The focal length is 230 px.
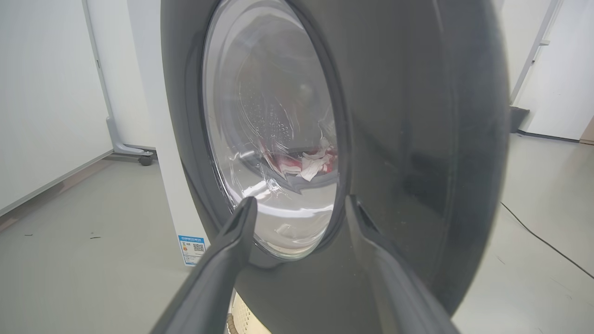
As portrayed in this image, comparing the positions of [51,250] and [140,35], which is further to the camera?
[51,250]

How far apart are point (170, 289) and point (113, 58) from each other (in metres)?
0.834

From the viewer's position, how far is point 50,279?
16.92 inches

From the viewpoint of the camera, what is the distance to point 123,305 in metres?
0.431

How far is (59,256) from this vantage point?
0.473 m

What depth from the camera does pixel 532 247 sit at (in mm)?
764

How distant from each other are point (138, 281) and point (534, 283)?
41.60 inches

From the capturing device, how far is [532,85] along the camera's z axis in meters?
2.062

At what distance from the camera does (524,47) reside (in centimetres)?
73.7

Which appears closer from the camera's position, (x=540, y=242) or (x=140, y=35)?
(x=140, y=35)

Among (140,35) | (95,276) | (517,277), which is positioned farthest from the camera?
(517,277)

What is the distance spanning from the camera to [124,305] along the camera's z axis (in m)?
0.433

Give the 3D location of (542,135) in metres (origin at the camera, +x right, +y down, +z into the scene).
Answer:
(2.522, -0.438, 2.228)

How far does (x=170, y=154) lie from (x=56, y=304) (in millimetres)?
359

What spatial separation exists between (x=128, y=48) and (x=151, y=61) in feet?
2.077

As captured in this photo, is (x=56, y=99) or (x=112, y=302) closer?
(x=112, y=302)

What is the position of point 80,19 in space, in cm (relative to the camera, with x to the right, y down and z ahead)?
(-72.2, -52.6, 70.2)

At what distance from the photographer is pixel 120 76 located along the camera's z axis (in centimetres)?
81.7

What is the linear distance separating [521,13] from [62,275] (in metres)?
1.445

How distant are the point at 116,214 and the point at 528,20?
141.6 centimetres

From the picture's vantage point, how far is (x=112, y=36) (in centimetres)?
75.1

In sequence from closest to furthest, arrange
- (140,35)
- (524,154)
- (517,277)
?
(140,35)
(517,277)
(524,154)

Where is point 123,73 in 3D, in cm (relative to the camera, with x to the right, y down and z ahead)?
(-64.7, -38.4, 81.3)
